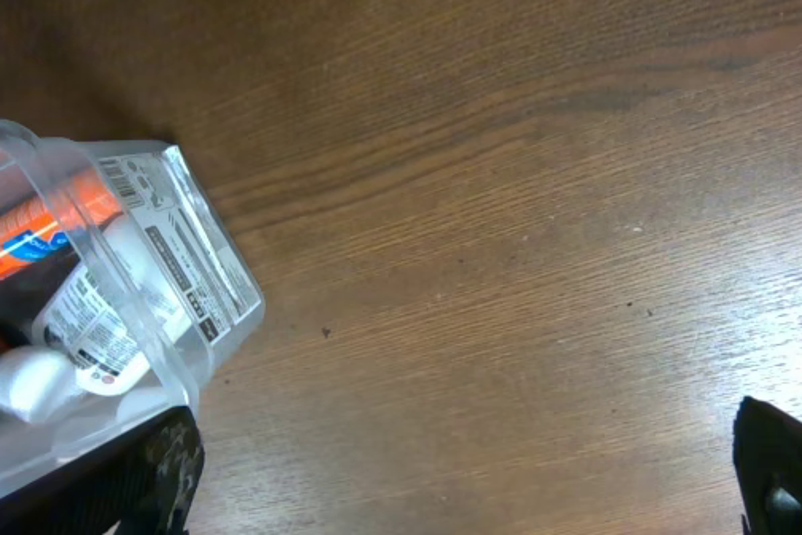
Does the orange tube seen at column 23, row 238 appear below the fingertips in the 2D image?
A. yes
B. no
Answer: B. no
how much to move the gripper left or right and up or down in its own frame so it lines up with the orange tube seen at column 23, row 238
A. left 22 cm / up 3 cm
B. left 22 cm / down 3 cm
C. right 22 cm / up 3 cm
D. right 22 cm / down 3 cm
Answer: B. left 22 cm / down 3 cm
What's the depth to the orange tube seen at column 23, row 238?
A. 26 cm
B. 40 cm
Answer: A. 26 cm
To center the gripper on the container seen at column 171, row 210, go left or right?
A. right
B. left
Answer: B. left
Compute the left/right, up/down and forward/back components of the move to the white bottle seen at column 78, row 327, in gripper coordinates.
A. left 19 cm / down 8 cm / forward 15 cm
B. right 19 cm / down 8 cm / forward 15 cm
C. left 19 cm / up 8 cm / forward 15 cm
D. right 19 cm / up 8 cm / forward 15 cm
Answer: A. left 19 cm / down 8 cm / forward 15 cm
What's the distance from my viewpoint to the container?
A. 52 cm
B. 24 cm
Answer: B. 24 cm
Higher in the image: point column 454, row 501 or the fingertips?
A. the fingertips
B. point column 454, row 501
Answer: A. the fingertips
